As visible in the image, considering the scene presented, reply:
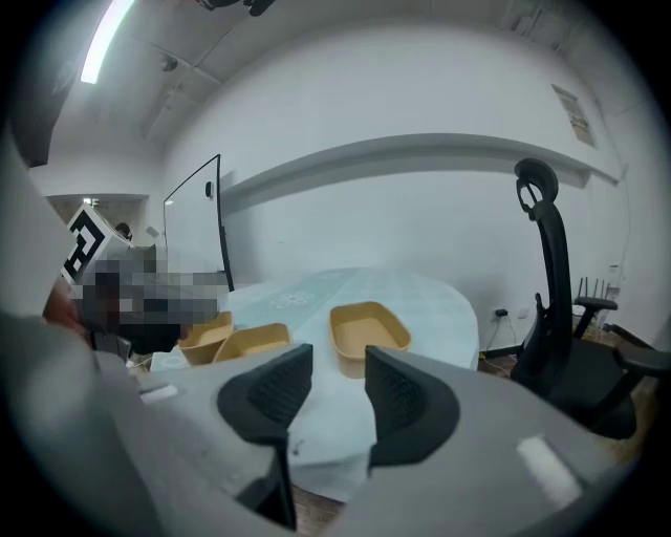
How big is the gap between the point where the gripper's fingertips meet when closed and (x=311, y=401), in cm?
12.8

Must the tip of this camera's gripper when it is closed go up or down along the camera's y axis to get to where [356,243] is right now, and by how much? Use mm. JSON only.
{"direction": "up", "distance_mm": 208}

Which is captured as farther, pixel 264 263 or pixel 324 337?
pixel 264 263

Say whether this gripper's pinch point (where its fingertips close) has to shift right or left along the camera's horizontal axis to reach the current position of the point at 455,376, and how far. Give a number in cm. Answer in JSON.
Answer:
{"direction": "right", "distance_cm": 6.1}

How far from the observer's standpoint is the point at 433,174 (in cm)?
78.4

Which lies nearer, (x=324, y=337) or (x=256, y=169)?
(x=324, y=337)

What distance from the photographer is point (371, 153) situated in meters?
0.86

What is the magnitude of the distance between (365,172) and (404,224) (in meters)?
0.41

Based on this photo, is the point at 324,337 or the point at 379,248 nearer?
the point at 324,337

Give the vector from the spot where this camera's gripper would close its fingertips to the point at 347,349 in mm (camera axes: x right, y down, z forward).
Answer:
(25, 90, 151)

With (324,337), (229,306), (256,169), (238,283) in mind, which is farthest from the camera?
(238,283)

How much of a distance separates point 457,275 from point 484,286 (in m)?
0.22

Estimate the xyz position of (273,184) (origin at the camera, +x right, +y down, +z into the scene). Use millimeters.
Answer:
(-499, -652, 1095)

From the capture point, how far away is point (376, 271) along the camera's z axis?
2.904ft

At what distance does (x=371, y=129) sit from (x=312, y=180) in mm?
498

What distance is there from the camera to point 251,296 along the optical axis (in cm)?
65.1

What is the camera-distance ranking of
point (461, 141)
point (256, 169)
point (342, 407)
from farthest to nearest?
1. point (256, 169)
2. point (461, 141)
3. point (342, 407)

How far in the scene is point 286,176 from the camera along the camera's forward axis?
3.453 ft

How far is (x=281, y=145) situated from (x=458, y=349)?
1.29 metres

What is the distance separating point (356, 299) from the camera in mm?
496

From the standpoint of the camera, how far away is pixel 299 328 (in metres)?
0.35

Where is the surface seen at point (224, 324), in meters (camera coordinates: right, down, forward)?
(-0.300, 0.151, 0.357)

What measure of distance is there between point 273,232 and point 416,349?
1209 mm

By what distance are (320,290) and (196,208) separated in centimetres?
131.7

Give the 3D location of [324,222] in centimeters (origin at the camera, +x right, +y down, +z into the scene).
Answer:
(-8.7, -30.4, 103.9)

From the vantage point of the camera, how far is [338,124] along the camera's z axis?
74.5cm

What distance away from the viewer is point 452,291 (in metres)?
0.45
